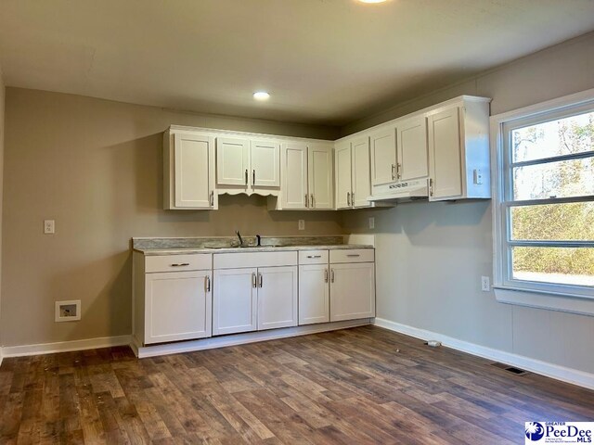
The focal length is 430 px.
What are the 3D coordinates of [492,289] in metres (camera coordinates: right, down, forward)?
(1.57, 0.54, 3.44)

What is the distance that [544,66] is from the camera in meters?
3.09

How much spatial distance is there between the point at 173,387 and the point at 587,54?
11.7 feet

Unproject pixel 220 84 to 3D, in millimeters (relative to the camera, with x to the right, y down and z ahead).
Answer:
(-668, -1202, 3725)

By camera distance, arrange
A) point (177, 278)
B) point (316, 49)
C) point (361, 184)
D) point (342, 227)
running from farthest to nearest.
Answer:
point (342, 227), point (361, 184), point (177, 278), point (316, 49)

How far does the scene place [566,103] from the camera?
115 inches

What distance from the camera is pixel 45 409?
8.39ft

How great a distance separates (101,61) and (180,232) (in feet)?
5.85

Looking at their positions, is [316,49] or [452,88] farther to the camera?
[452,88]

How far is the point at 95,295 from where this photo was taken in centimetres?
400

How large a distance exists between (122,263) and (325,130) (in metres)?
2.83

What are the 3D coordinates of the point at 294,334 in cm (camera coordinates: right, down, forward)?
(-2, 114, 434)

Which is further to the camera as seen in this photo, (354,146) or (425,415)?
(354,146)

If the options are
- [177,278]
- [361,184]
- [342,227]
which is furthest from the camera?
[342,227]

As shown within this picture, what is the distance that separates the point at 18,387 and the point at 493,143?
3.92 metres

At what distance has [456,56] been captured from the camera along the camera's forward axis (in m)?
3.18

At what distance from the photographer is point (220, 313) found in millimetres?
3906

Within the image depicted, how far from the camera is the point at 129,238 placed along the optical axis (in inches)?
164

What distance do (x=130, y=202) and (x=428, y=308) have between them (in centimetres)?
306

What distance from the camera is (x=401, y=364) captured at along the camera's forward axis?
3.35 meters

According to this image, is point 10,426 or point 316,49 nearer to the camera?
point 10,426

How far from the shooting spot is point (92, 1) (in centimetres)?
238

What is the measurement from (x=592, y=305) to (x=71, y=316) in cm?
416
